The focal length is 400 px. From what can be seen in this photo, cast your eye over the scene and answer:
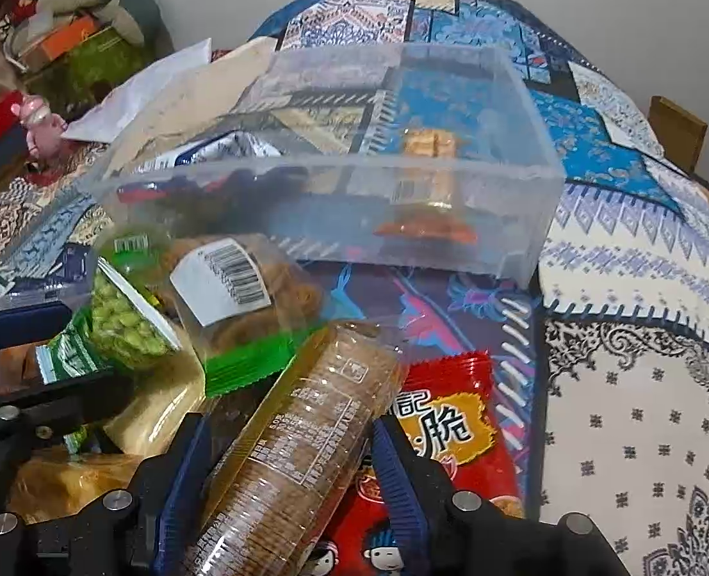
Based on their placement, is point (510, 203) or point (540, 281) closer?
point (510, 203)

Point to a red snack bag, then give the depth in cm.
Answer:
[477, 468], 11.1 cm

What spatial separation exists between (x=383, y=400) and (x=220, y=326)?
56 millimetres

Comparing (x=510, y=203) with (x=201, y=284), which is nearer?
(x=201, y=284)

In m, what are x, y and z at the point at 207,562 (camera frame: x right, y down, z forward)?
(-0.032, 0.064, 0.072)

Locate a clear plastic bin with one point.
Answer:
(350, 200)

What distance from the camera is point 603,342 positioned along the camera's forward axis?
0.548ft

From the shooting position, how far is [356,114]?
0.32 metres

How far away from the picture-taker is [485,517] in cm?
6.8

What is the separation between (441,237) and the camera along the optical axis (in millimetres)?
189

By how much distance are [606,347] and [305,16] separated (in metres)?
0.55

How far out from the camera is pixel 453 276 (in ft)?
0.67

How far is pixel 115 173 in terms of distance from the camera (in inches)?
8.44

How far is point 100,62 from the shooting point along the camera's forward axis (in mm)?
1127

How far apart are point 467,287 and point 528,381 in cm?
5.9

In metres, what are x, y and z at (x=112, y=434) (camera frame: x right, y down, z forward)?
(-0.088, 0.054, 0.119)

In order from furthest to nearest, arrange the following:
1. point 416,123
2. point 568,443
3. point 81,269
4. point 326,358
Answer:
point 416,123, point 81,269, point 568,443, point 326,358

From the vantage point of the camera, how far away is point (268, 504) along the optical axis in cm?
8.4

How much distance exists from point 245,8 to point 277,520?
1.68 meters
